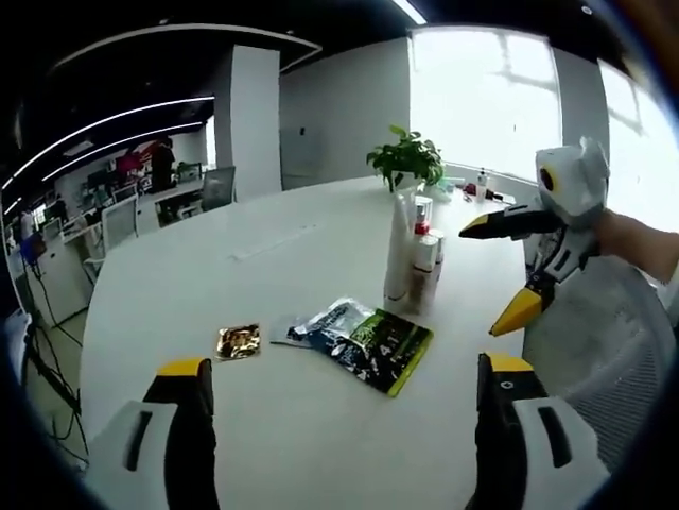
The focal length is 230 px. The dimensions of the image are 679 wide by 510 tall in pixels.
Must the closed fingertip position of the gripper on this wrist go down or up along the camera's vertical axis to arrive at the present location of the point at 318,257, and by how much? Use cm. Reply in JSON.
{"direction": "up", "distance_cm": 4.4}

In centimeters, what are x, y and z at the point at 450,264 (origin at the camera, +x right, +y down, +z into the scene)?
(24.0, 2.1, 46.7)

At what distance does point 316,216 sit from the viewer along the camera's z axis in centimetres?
76.4

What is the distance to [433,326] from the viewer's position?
0.303 metres

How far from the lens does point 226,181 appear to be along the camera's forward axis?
1.891 metres

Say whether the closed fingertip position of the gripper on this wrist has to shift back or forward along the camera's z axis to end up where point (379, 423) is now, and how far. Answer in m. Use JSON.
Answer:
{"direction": "forward", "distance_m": 0.056}

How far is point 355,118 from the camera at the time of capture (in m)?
2.590

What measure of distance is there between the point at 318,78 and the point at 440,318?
12.114 feet

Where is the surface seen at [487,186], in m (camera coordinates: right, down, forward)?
(1.010, -0.481, 1.295)

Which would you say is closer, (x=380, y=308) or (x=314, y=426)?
(x=314, y=426)

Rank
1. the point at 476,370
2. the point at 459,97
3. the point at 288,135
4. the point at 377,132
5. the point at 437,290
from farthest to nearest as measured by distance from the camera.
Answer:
the point at 288,135, the point at 377,132, the point at 459,97, the point at 437,290, the point at 476,370

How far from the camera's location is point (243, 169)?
260.1cm

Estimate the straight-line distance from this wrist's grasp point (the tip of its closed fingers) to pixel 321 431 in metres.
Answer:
0.136

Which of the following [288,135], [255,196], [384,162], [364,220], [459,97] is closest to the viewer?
[364,220]

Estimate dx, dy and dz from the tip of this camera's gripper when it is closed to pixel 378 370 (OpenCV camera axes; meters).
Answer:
(0.043, 0.087, 0.116)

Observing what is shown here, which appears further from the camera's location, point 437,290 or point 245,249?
point 245,249

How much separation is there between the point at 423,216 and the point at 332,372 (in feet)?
0.807

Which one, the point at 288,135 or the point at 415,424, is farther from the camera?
the point at 288,135

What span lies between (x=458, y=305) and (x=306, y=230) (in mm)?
466

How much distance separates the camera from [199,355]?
0.244 metres

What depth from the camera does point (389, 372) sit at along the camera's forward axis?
0.237 metres

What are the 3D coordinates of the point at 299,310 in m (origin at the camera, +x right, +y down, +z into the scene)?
(-0.070, 0.088, 0.342)

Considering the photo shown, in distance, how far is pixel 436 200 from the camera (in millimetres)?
1020

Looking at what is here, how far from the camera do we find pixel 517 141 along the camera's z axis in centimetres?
156.1

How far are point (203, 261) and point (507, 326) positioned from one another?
594mm

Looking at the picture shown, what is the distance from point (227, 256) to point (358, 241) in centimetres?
33.5

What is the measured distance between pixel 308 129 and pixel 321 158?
580 mm
